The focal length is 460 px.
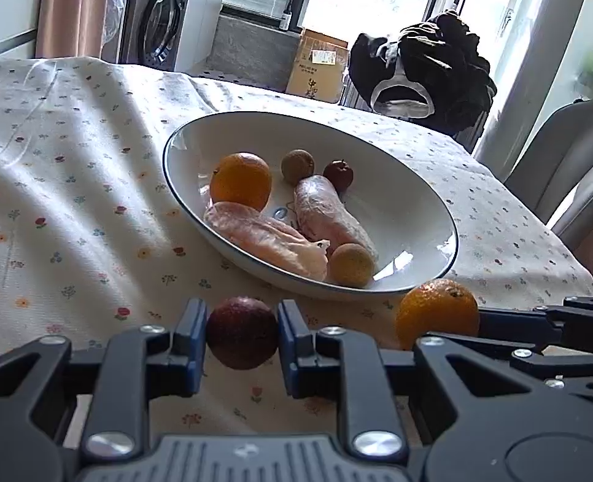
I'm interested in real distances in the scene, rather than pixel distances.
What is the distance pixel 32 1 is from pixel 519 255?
1.168m

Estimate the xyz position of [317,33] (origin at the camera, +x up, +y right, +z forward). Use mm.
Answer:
(1192, 140, 2452)

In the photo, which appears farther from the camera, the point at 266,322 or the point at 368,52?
the point at 368,52

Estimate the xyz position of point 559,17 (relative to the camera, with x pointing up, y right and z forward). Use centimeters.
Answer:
(62.4, 79.7, 106.1)

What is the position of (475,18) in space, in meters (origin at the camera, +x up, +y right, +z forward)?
(0.993, 0.853, 1.806)

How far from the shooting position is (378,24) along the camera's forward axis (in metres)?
2.631

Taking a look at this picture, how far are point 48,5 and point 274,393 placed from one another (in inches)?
45.84

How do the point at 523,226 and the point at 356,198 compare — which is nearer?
the point at 356,198

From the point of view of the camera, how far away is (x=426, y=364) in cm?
8.9

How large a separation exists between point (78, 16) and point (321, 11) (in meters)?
1.973

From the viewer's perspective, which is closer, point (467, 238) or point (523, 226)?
point (467, 238)

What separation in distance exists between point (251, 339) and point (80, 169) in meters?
0.225

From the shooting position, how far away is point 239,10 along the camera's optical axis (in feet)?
8.660

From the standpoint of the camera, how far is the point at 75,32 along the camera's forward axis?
3.406ft

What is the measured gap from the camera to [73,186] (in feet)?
0.917

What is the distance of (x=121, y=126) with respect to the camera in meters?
0.356

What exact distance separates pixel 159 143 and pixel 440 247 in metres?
0.227

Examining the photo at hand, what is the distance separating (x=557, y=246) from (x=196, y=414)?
0.418 metres

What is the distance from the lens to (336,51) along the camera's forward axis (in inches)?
93.20

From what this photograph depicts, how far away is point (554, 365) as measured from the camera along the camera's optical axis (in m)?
0.141

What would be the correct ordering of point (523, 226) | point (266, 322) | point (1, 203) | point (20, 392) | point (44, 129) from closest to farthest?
1. point (20, 392)
2. point (266, 322)
3. point (1, 203)
4. point (44, 129)
5. point (523, 226)

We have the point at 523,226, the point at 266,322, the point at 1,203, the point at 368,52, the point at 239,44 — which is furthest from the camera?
the point at 239,44

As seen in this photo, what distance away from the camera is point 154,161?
0.323 metres
